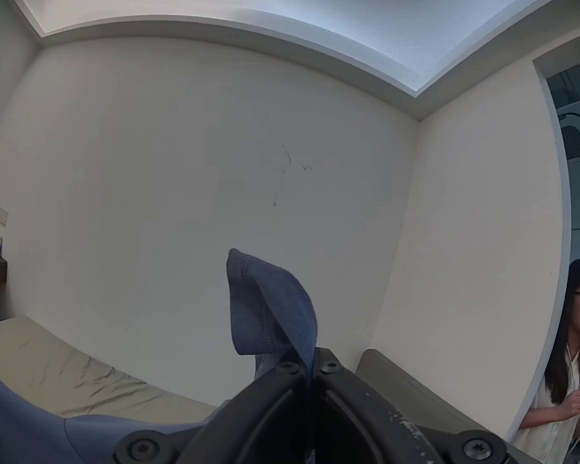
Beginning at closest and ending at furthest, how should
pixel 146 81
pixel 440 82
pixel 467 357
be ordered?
pixel 467 357, pixel 440 82, pixel 146 81

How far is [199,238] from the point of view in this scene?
1.00 m

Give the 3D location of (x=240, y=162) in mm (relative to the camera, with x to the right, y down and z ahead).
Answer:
(-229, -319, 1053)

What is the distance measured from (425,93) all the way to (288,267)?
118.1cm

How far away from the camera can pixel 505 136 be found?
58.8 centimetres

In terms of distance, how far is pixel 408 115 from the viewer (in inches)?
48.64

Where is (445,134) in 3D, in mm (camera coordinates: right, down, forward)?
(774, -513, 971)

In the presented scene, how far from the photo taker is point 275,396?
0.223 feet

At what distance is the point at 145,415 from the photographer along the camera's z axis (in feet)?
2.24

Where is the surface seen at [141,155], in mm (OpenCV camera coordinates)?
(-719, -376, 979)

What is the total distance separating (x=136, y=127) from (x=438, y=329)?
63.46 inches

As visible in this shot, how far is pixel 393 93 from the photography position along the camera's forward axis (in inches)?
44.51

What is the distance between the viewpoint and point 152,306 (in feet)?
3.09

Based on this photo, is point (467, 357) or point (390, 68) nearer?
point (467, 357)

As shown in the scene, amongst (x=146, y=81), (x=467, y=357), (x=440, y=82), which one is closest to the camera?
(x=467, y=357)

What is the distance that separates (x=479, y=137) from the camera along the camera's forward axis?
2.394 feet

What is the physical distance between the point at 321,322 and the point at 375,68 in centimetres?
137.1

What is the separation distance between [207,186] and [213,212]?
12.1 centimetres

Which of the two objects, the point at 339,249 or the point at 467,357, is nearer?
the point at 467,357

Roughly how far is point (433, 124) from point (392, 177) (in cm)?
42.0

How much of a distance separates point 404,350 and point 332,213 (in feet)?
2.30

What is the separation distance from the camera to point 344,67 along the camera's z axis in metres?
1.07

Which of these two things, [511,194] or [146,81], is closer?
[511,194]
